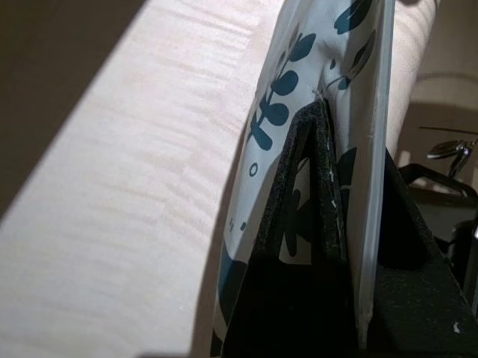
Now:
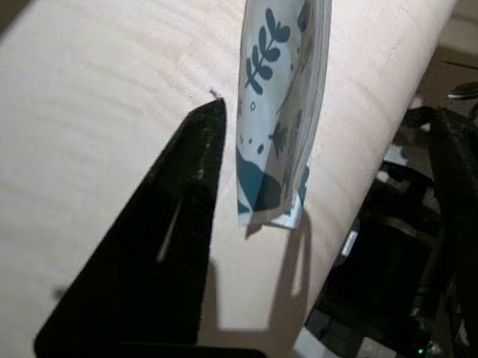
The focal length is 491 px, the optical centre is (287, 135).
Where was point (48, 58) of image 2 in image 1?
[72, 185]
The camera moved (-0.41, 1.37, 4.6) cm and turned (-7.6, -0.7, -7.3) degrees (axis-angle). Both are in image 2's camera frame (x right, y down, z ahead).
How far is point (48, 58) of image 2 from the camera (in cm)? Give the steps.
Match in image 1: (72, 185)
Lens distortion: small
Without the rotation = (72, 185) rotated by (7.6, 0.7, 7.3) degrees = (79, 93)
Shift in y = 93 - 58 = 35 px
Pixels from centre = 93 - 135 = -42 px
Depth = (focal length * move down - pixels from centre * move ahead) / shift = (491 * 1.37 - (-42) * 4.6) / 35 = (672.67 - (-193.2)) / 35 = 865.87 / 35 = 24.7 cm
